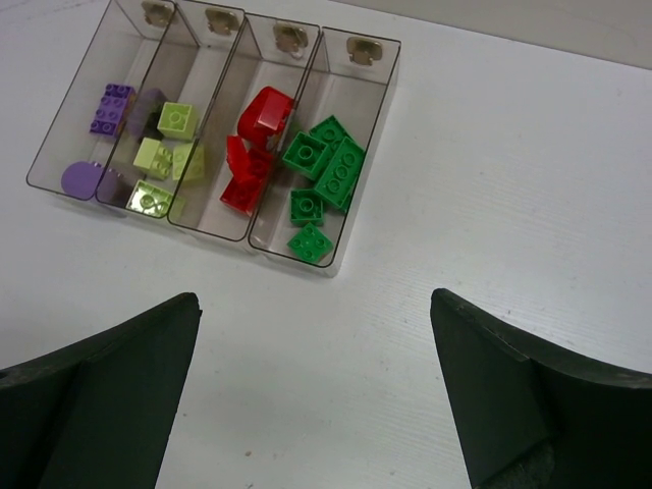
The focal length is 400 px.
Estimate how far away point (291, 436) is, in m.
0.360
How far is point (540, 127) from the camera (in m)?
0.406
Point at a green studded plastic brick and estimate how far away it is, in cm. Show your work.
Location: (309, 243)
Edges: (298, 233), (322, 257)
Apparent span = √((322 − 298)² + (257 − 233)²) = 34 px
Real span ≈ 3.2 cm
Depth = focal length × real span / apparent span = 400 × 3.2 / 34 = 37.6 cm
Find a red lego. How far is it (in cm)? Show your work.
Location: (263, 119)
Edges: (252, 143), (280, 92)
Apparent span = √((280 − 252)² + (143 − 92)²) = 58 px
Real span ≈ 5.8 cm
Depth = focal length × real span / apparent span = 400 × 5.8 / 58 = 40.0 cm
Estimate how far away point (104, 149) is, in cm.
45.0
